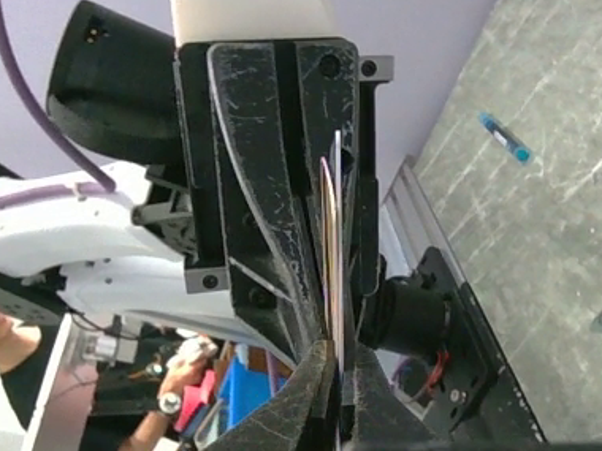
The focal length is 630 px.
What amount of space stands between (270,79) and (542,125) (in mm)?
365

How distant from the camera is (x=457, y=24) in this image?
709 mm

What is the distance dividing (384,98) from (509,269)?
324mm

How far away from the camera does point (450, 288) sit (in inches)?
21.95

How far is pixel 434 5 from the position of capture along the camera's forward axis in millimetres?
699

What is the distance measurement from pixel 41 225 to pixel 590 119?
0.39 m

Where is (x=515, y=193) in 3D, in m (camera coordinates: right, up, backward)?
(0.183, 0.027, -0.518)

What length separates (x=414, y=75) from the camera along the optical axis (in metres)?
0.73

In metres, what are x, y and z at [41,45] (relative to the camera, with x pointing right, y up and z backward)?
(-0.273, 0.190, -0.713)

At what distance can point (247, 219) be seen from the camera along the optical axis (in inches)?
8.98

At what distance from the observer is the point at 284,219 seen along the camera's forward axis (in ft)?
0.69

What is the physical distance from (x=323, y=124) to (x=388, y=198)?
597mm

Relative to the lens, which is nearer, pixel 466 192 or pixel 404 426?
pixel 404 426

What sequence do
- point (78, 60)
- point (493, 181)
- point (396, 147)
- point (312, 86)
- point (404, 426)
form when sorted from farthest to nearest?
point (396, 147) → point (493, 181) → point (78, 60) → point (312, 86) → point (404, 426)

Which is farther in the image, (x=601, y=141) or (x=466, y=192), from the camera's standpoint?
(x=466, y=192)

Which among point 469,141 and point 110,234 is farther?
point 469,141

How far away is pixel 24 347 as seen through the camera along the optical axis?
1.71 m

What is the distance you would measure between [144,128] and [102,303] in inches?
11.16

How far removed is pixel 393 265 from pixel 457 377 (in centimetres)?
24.2

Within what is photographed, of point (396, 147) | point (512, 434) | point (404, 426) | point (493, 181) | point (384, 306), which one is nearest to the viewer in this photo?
point (404, 426)

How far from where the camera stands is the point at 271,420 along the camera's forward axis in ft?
0.32

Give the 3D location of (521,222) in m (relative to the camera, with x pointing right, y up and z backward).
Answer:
(0.180, 0.003, -0.493)

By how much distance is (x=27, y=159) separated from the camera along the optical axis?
0.78 meters
